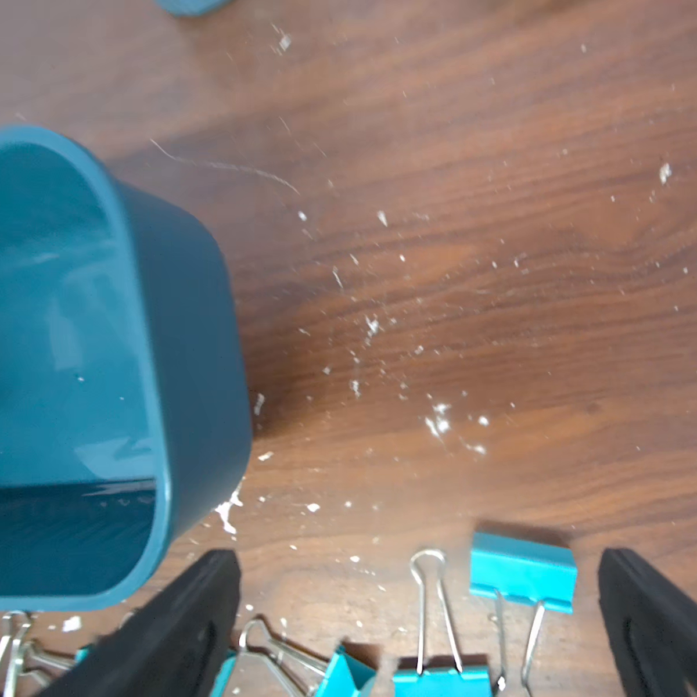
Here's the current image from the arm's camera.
Question: Could you estimate how far the dark teal storage box at pixel (x=30, y=303) is from the fingertips of the gripper (mm)? No need to be exact.
Answer: Roughly 272 mm

Question: what's the side-to-side gap from the fingers to the teal binder clip at pixel (x=521, y=572)
Use mm. No need to be exact.
Answer: 60 mm right

Question: How much approach distance remains between the fingertips and the teal binder clip at pixel (x=521, y=572) (mm)? No need to be exact.
Answer: Roughly 72 mm

